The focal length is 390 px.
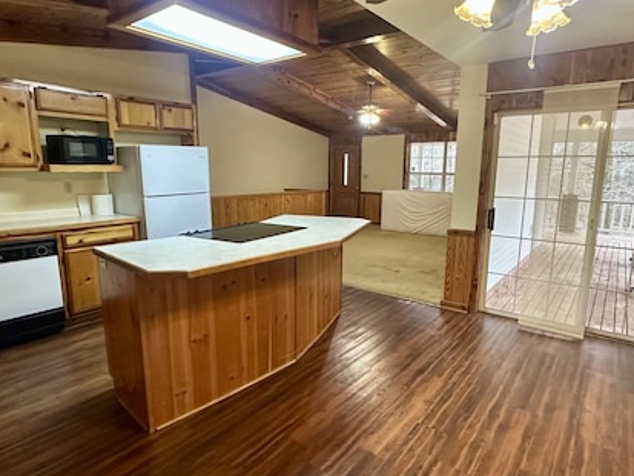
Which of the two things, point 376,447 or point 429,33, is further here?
point 429,33

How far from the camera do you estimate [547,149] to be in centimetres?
332

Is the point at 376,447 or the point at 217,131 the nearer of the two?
the point at 376,447

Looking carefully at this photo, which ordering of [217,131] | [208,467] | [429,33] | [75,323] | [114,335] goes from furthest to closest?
[217,131]
[75,323]
[429,33]
[114,335]
[208,467]

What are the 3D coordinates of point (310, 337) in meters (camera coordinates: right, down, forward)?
(-0.04, 0.78, 3.06)

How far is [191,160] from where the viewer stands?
4.16m

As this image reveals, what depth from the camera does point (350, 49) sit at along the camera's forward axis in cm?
452

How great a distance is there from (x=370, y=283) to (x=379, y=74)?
2737mm

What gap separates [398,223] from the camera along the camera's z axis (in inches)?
331

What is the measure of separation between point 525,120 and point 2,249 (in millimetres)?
4411

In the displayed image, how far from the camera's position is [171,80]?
4480 mm

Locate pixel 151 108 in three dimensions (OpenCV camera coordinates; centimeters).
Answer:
(-173, -136, 411)

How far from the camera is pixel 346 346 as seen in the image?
10.1ft

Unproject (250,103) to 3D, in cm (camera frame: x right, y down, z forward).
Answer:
(-125, -256, 746)

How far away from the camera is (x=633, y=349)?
9.98ft

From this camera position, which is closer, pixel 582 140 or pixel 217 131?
pixel 582 140

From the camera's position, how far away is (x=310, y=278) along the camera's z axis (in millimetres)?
2972

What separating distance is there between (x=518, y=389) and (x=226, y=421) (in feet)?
6.04

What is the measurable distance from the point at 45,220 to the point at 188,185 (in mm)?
1307

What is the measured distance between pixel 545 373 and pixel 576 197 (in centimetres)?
152

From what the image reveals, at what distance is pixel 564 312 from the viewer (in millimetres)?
3404

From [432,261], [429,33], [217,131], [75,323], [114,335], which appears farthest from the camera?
[217,131]

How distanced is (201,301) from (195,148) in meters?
2.50
